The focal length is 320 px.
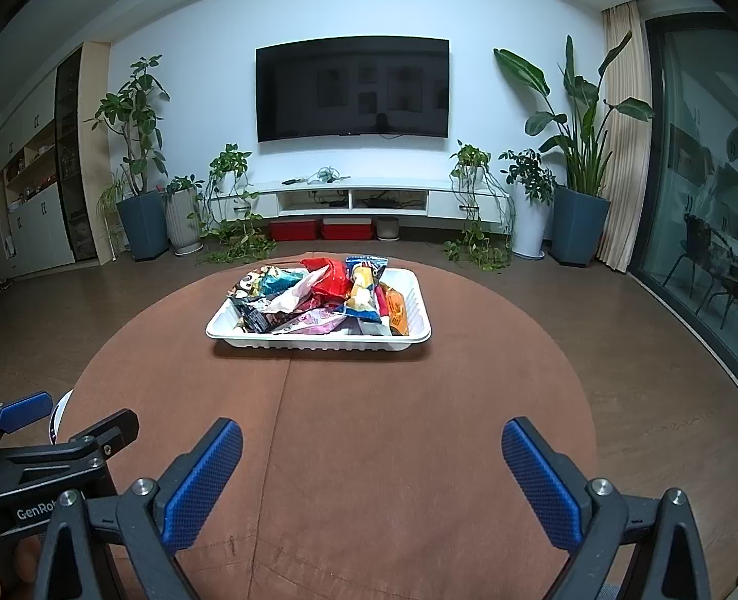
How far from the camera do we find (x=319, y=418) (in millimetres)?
281

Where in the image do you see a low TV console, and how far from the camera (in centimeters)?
[349,201], 196.8 centimeters

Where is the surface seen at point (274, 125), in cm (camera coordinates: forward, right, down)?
(191.6, -66.0, -124.3)

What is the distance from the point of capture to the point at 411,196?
6.823 feet

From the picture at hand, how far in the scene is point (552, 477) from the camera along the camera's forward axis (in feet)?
0.20

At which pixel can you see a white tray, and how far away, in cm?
[319, 341], 35.7 cm

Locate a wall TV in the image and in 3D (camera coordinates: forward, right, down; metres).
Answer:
(351, 87), at (1.791, -0.118, -1.451)

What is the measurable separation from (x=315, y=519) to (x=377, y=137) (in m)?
2.21

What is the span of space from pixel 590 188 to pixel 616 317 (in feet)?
2.92

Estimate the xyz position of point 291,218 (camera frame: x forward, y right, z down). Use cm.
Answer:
(209.8, -53.9, -57.5)

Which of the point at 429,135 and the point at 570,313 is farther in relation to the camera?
the point at 429,135

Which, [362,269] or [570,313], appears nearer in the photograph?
[362,269]

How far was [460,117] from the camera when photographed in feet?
6.09

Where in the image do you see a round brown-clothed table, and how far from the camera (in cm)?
(370,410), 28.9 cm

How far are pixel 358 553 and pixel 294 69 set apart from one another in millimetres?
2419

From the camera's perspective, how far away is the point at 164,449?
0.770ft

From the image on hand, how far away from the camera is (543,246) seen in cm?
207.8

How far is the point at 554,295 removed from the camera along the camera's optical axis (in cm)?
151.5

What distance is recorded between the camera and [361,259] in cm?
43.2

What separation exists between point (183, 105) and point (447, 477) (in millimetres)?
2732

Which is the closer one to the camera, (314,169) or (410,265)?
(410,265)

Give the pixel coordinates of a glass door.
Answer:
(719,203)
